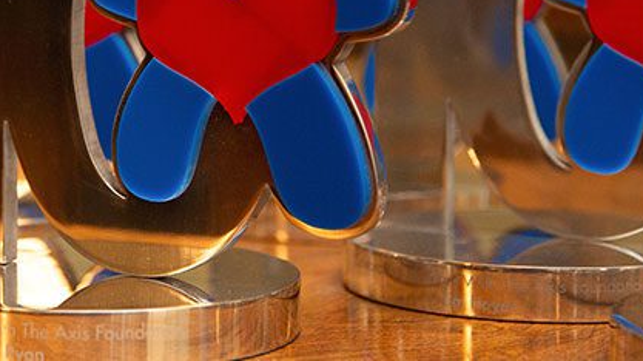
Depth reading at the circular trophy base near x=492, y=269?
A) 16.9 cm
B) 47.4 cm
C) 79.4 cm
D) 28.3 cm
C) 79.4 cm

What's the depth to the blue human figure near x=284, y=105?
A) 73.7 cm
B) 117.9 cm
A) 73.7 cm

Could you tell me how far apart the blue human figure near x=284, y=105 and the circular trophy base near x=492, y=269 really are?
A) 49.1 cm
B) 10.3 cm
C) 22.5 cm
D) 107.1 cm
B) 10.3 cm

Estimate the distance from the camera to the silver trophy near x=480, y=91.
A) 87.0 cm
B) 132.1 cm
A) 87.0 cm

What depth does the camera see the blue plastic shape near x=315, y=150 at?
A) 31.0 cm
B) 73.0 cm
C) 47.6 cm
B) 73.0 cm

Based on this photo, what's the distance between the blue plastic shape near x=315, y=150 and the red heart near x=238, y=22?
A) 4.4 cm
B) 7.6 cm
A) 4.4 cm

does the red heart near x=238, y=22 exceed 180 cm in distance from the camera
A) No
B) Yes
A) No

The silver trophy near x=480, y=91 from the surface at x=372, y=16, distance?
A) 2.4 cm
B) 16.5 cm
C) 8.6 cm
D) 4.5 cm
B) 16.5 cm

